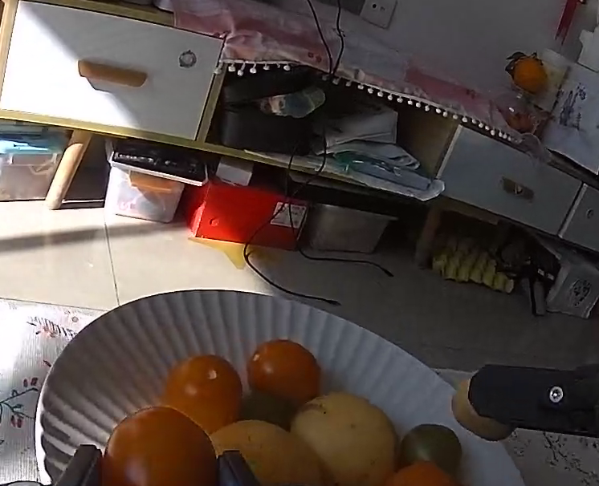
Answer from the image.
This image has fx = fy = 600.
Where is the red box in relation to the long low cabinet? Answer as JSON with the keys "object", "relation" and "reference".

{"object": "red box", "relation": "under", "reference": "long low cabinet"}

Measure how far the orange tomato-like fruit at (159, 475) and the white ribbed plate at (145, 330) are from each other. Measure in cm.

12.3

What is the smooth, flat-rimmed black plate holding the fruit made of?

The plate is whitish and ribbed, not smooth and black; its material is unclear.

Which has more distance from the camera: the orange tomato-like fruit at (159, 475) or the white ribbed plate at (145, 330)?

white ribbed plate

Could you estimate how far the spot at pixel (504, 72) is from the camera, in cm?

148.4

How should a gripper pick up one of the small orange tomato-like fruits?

Grip it gently around its sides, without squeezing hard.

